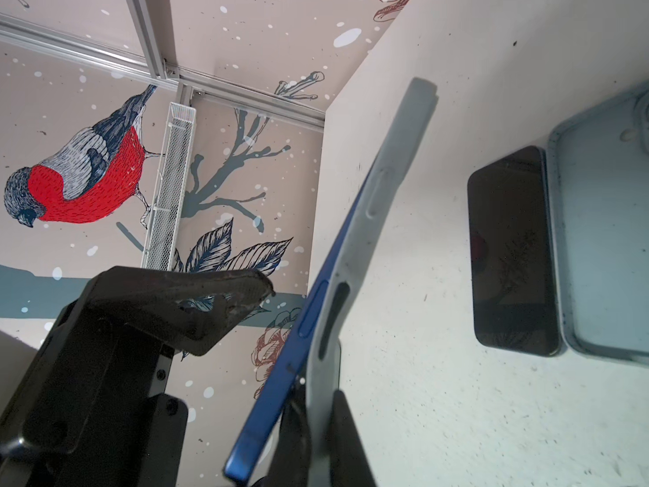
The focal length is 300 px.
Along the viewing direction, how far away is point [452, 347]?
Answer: 11.6 inches.
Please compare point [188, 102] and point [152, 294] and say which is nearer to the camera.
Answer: Point [152, 294].
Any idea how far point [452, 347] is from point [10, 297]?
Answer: 32.5 inches.
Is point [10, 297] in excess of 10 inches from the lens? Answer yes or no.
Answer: Yes.
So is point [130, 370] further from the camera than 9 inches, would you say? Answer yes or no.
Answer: No.
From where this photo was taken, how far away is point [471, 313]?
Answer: 10.9 inches.
